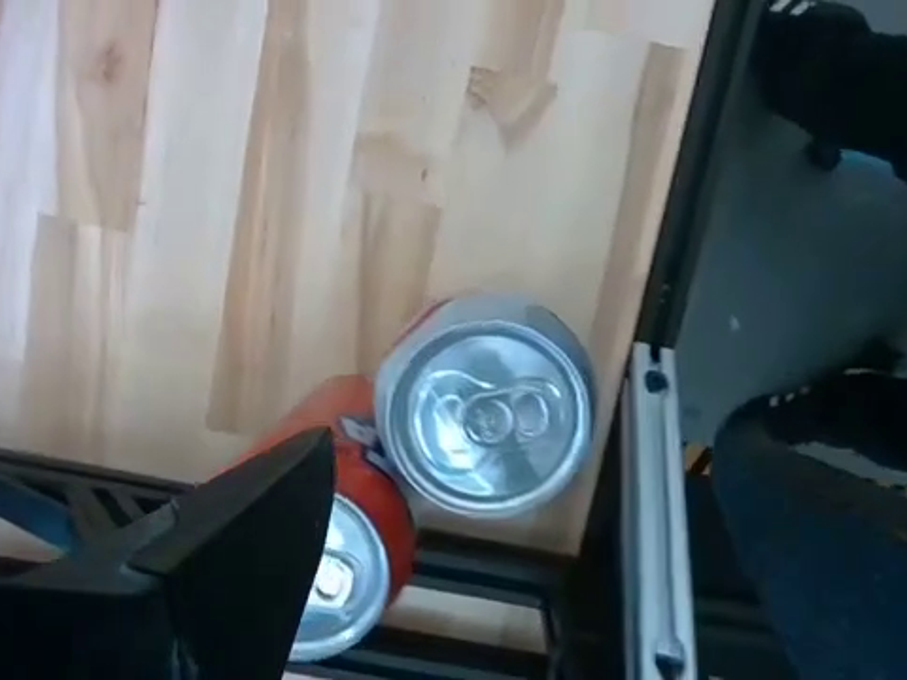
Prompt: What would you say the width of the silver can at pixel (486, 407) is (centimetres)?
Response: 5.9

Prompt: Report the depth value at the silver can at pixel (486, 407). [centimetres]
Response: 16.2

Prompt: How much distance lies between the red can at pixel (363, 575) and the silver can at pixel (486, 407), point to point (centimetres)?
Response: 5.9

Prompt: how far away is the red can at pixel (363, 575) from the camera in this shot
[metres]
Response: 0.170

